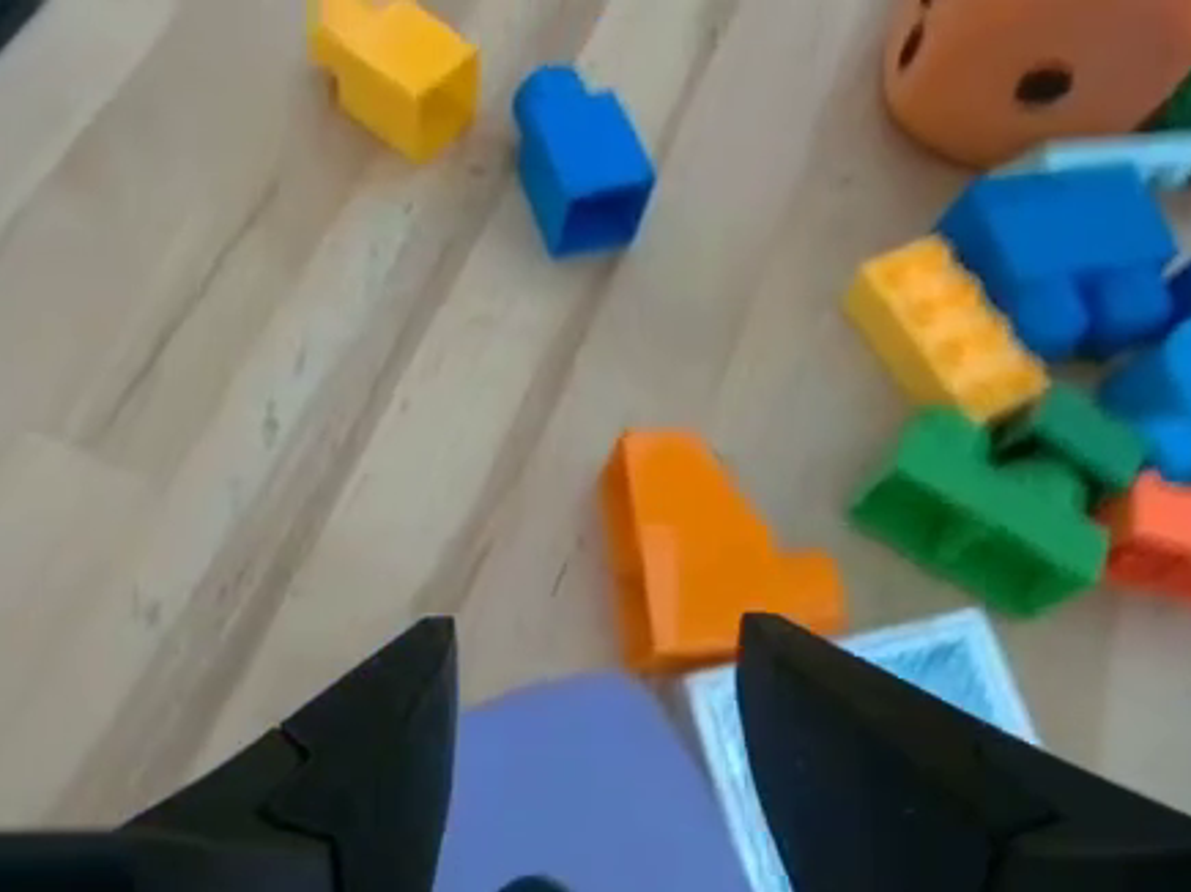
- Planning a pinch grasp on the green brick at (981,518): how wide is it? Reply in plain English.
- Approximately 42 millimetres.
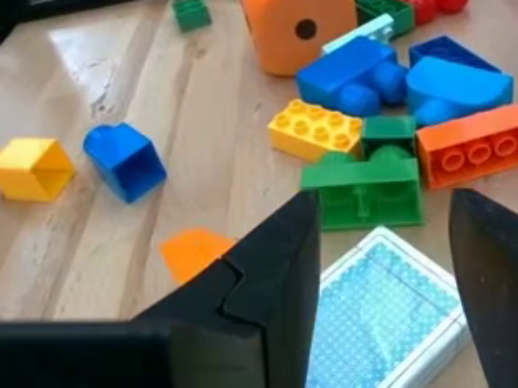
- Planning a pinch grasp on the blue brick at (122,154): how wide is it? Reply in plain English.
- Approximately 37 millimetres.
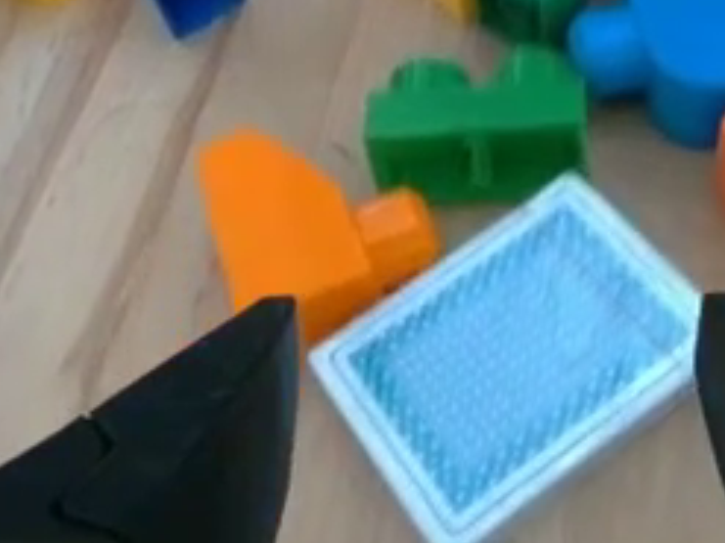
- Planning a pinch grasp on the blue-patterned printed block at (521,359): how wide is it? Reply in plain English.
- Approximately 64 millimetres.
